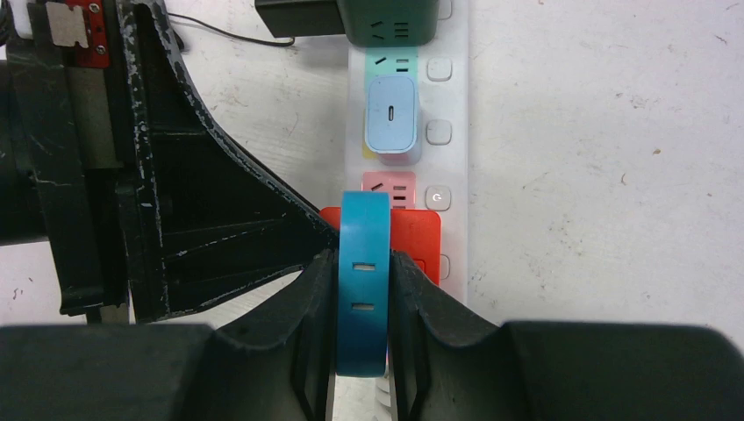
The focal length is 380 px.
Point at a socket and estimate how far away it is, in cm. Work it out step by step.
Pixel: (391, 181)
Edges: (362, 189), (414, 189)
Apparent size = 414 - 362 = 52 px
Real size ≈ 3.2 cm
Depth = focal length × real size / apparent size = 380 × 3.2 / 52 = 23.4 cm
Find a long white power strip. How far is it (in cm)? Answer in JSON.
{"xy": [440, 170], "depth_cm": 23.8}
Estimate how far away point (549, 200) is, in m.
0.259
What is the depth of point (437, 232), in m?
0.176
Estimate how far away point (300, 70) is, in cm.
28.6
